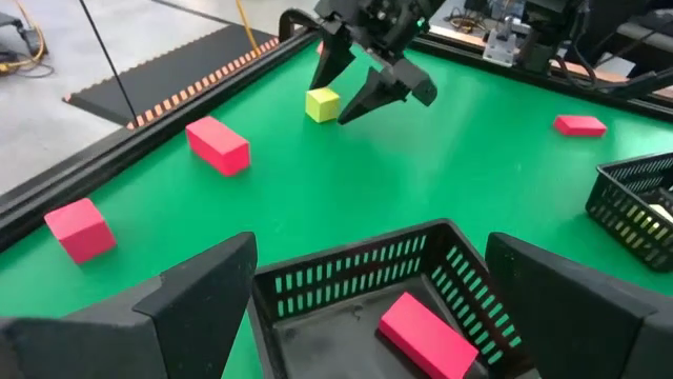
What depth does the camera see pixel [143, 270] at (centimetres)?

26 cm.

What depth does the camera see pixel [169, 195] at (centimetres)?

31 cm.

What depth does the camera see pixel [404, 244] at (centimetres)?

25 cm.

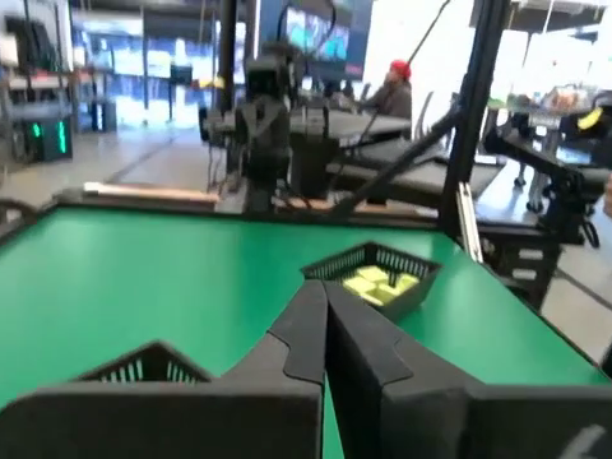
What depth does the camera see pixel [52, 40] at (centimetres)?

447 cm.

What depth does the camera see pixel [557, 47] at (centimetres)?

398 cm.

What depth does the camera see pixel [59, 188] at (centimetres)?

347 cm.

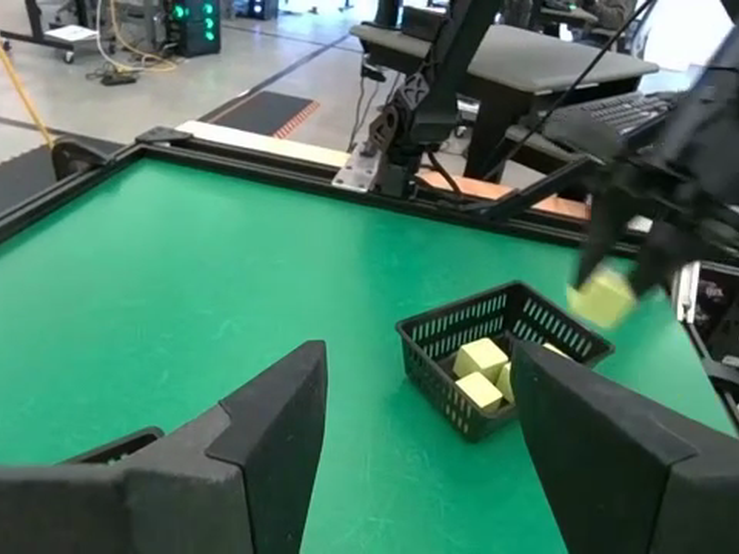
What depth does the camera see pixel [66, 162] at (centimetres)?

65 cm.

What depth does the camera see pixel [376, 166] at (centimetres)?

75 cm.

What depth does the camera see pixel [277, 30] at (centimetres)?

539 cm.

